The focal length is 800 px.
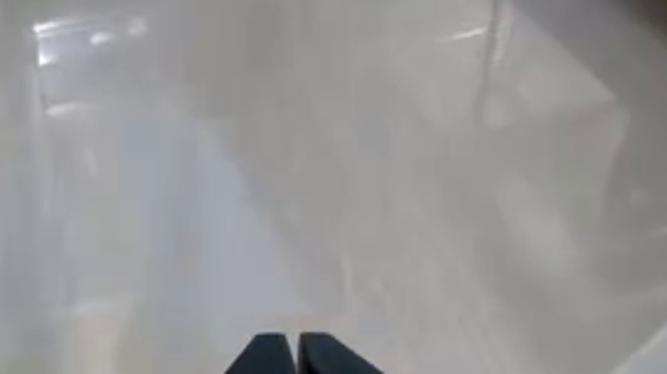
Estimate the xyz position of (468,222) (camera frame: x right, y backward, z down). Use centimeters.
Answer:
(5.6, -35.0, 1.6)

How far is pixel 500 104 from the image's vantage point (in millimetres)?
423

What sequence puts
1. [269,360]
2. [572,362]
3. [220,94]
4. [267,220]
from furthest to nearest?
[220,94] → [267,220] → [572,362] → [269,360]

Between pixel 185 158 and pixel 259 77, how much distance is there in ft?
0.269

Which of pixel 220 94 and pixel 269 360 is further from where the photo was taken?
pixel 220 94

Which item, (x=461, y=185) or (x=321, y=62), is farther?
(x=321, y=62)

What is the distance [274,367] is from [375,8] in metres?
0.439

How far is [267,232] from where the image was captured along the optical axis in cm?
34.9

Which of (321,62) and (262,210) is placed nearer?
(262,210)

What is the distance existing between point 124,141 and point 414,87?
0.505 ft

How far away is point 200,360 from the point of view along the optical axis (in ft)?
0.956

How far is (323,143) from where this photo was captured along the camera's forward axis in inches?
15.77

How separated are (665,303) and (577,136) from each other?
0.357ft

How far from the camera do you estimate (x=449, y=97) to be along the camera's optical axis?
429 mm

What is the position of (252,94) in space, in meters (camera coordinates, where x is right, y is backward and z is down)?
(-0.045, -0.439, -0.049)

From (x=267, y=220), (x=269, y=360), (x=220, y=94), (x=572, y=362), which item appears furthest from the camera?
(x=220, y=94)

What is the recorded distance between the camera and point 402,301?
12.39 inches

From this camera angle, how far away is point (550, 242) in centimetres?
33.9

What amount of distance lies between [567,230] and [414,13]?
0.672 feet

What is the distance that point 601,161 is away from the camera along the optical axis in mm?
382

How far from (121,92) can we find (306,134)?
11.5cm

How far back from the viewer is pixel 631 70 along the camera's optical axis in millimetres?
444

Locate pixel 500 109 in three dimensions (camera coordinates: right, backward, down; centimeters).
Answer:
(8.2, -41.9, -3.8)
